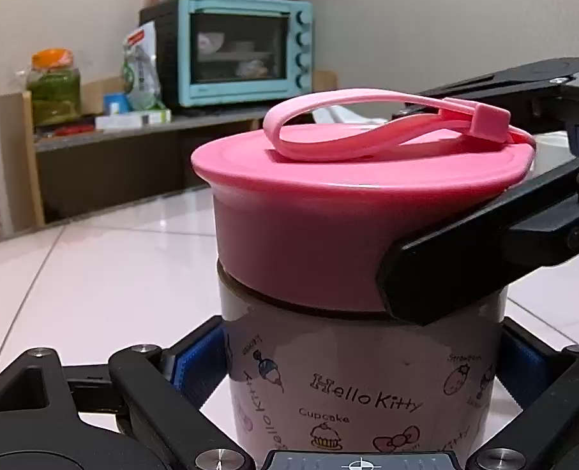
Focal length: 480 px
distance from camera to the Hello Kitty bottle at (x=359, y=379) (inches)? about 4.0 inches
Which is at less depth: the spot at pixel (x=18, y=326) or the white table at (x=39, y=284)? the spot at pixel (x=18, y=326)
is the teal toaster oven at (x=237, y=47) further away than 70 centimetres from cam yes
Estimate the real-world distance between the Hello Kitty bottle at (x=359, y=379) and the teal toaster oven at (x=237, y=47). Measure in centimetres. about 122.7 centimetres
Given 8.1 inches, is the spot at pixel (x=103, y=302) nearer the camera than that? no
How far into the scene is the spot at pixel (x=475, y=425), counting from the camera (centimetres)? about 11.3 centimetres
